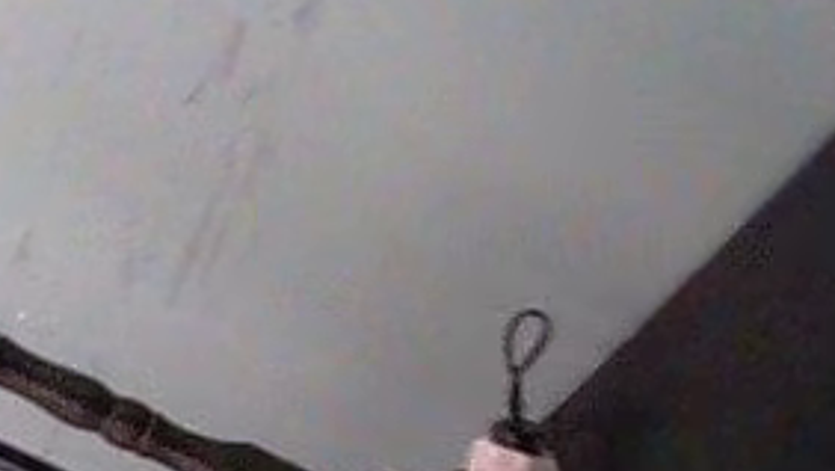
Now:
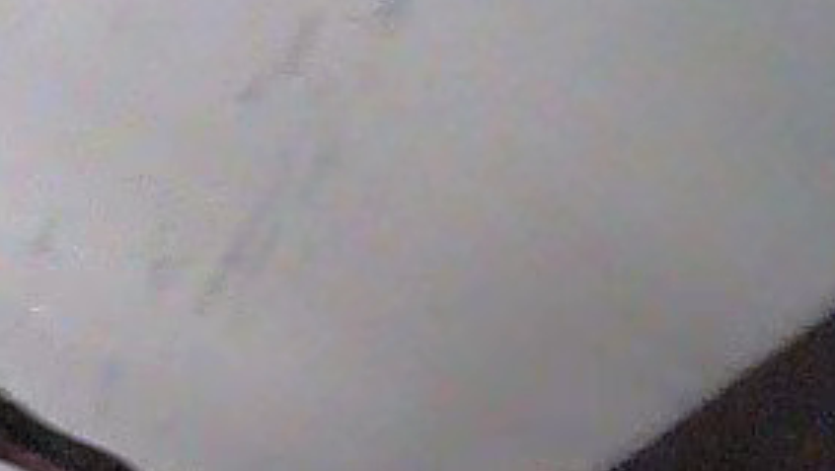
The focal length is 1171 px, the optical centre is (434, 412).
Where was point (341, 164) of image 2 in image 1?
[278, 152]
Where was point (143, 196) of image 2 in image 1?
[107, 198]
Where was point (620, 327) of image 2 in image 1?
[538, 281]
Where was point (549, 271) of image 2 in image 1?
[469, 234]
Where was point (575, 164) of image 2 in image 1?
[480, 134]
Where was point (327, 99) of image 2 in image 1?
[259, 95]
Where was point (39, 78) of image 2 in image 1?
[8, 98]
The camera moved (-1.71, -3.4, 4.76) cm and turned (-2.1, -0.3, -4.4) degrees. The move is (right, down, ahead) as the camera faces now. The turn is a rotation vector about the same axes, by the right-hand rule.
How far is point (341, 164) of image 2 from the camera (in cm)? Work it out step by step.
In image 1: (278, 152)
Lens distortion: small
Without the rotation = (278, 152) rotated by (2.1, 0.3, 4.4) degrees = (305, 96)
Parallax in y = 96 − 164 = -68 px
Pixels from centre = 96 − 412 = -316 px
Depth = (focal length × move down − pixels from centre × move ahead) ÷ parallax = (1171 × (-3.4) − (-316) × 4.76) ÷ (-68) = (-3981.4 − (-1504.16)) ÷ (-68) = -2477.24 ÷ (-68) = 36.4 cm
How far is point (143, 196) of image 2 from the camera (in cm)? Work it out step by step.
In image 1: (107, 198)
Lens distortion: small
Without the rotation = (107, 198) rotated by (2.1, 0.3, 4.4) degrees = (130, 129)
Parallax in y = 129 − 196 = -67 px
Pixels from centre = 129 − 412 = -283 px
Depth = (focal length × move down − pixels from centre × move ahead) ÷ parallax = (1171 × (-3.4) − (-283) × 4.76) ÷ (-67) = (-3981.4 − (-1347.08)) ÷ (-67) = -2634.32 ÷ (-67) = 39.3 cm
